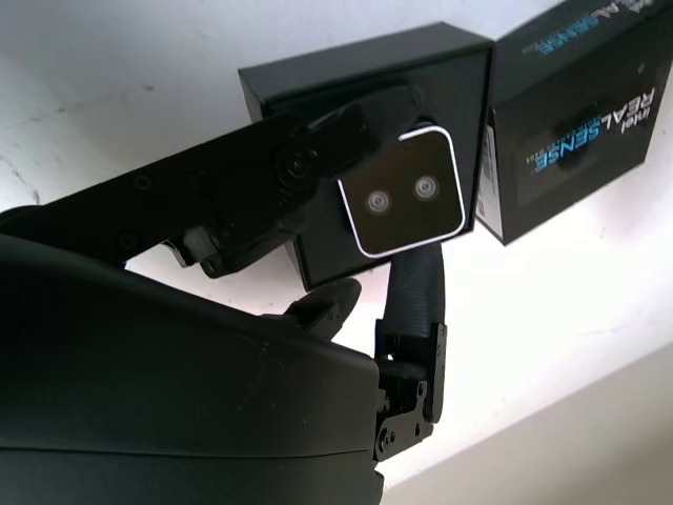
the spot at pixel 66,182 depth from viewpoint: 155 millimeters
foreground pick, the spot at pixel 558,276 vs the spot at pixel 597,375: the spot at pixel 558,276
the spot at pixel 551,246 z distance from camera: 337 millimeters
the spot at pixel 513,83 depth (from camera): 165 millimeters
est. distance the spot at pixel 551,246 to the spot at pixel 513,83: 209 millimeters
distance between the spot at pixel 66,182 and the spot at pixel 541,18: 212 millimeters
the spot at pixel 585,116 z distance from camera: 185 millimeters
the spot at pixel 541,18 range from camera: 185 millimeters
